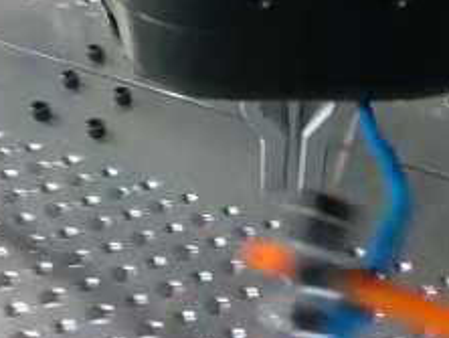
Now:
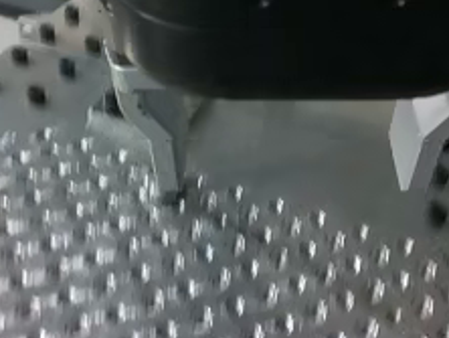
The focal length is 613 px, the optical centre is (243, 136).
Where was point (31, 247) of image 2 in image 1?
out of view
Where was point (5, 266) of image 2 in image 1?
out of view
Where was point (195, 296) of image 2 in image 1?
out of view
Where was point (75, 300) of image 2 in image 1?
out of view
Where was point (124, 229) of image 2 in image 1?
out of view
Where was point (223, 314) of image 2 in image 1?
out of view
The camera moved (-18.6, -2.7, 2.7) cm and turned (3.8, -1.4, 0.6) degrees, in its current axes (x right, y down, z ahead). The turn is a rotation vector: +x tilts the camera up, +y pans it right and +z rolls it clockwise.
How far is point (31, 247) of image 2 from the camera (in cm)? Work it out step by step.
In image 1: out of view, so can't triangulate
Estimated depth ~ 24.9 cm
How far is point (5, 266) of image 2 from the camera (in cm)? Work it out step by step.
In image 1: out of view, so can't triangulate
Estimated depth ~ 24.1 cm
